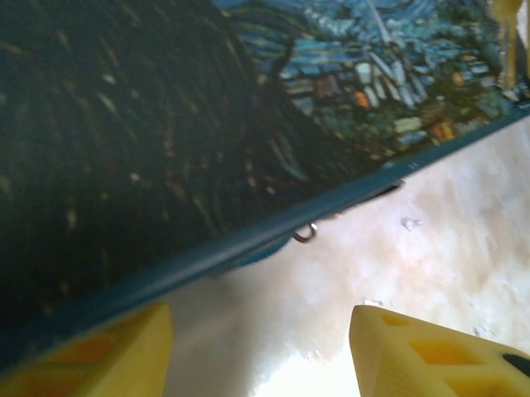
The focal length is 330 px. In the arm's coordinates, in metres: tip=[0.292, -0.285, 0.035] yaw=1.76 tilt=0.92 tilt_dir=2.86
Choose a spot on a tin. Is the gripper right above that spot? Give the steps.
Tin: pixel (166, 124)
Where the gripper would land: (231, 318)
Gap right in the picture ≈ -0.045 m
Gap up in the picture ≈ 0.020 m
Picture right, in the arm's axes = (cos(yaw), sin(yaw)) = (cos(1.76), sin(1.76)) = (-0.188, 0.982)
Picture up, in the arm's axes = (-sin(yaw), cos(yaw)) = (-0.982, -0.188)
Move = gap right × picture right + gap up × picture up = -0.045 × (-0.188, 0.982) + 0.020 × (-0.982, -0.188) = (-0.011, -0.048) m
Target = tip + move = (0.292, -0.285) + (-0.011, -0.048) = (0.281, -0.333) m
Length of the move = √((-0.011)² + (-0.048)²) = 0.049 m
Lined up (within 0.02 m)? 0.049 ≥ 0.02, so no
